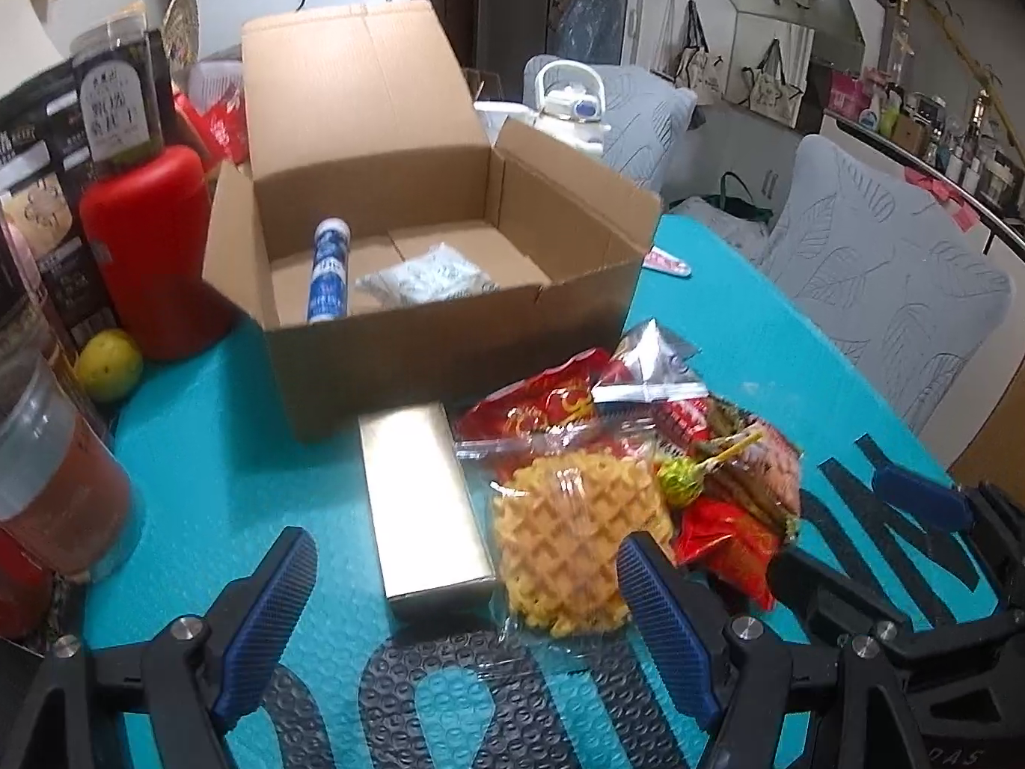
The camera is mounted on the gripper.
> Which 3D move takes the cardboard box @ (464, 343) to the red bottle @ (154, 247), stated as camera left/right, up/down and forward/back distances? I need it in centimeters. Roughly is fine. Count left and down and forward as positive.
(+21, -7, +0)
> quick one: in the image, would the gold box @ (423, 509) go down or up to get to the blue-and-white tube?
up
> If the robot picked up the red bottle, which horizontal direction would it need to carry it to reach the bagged waffle?
right
> Check this for me: is the gold box @ (423, 509) narrower than 2 cm?
nope
> I need the bagged waffle at the blue-and-white tube. Do I move it left or right in the picture?
left
> Given the red bottle, is the gold box @ (423, 509) left or right of it in the image?
right
> Camera-relative depth: does the blue-and-white tube move closer or farther to get to the gold box @ (423, 509)?
closer
